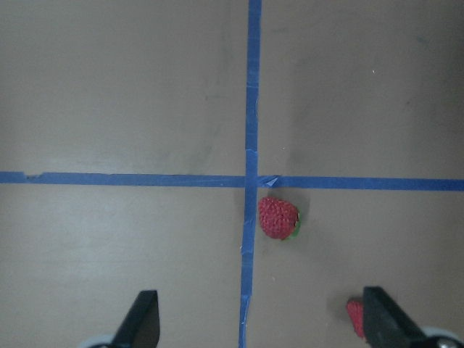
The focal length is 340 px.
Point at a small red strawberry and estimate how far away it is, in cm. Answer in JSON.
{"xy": [279, 217], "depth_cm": 25.6}
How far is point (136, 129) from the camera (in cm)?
27.5
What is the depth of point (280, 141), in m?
0.275
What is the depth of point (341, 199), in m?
0.282
